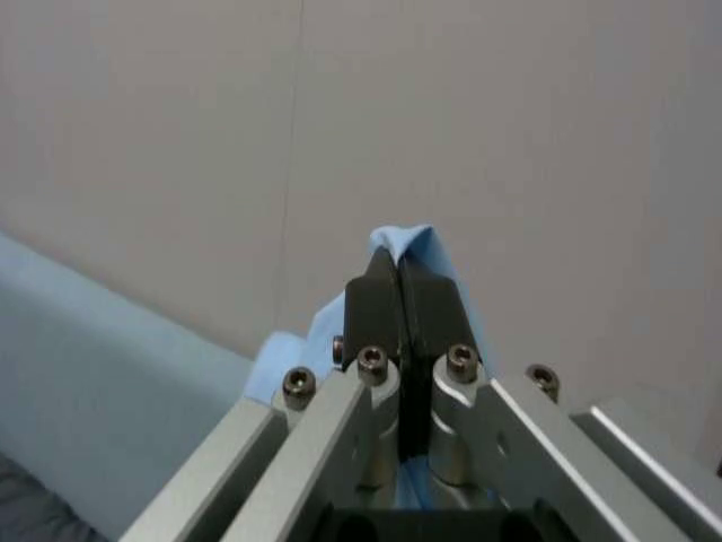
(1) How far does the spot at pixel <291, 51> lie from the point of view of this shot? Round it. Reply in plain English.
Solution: That's 64cm.
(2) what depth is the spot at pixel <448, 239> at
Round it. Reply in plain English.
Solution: Looks like 59cm.
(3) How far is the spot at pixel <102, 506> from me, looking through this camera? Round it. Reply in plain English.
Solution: 83cm from the camera.
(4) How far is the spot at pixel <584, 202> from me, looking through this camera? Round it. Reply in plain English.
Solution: Roughly 52cm from the viewpoint.
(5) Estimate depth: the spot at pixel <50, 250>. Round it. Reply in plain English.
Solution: Close to 98cm.
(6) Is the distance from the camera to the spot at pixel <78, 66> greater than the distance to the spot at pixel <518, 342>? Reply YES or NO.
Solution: YES
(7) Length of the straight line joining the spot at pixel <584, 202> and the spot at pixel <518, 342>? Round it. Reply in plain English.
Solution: Roughly 18cm in a straight line.
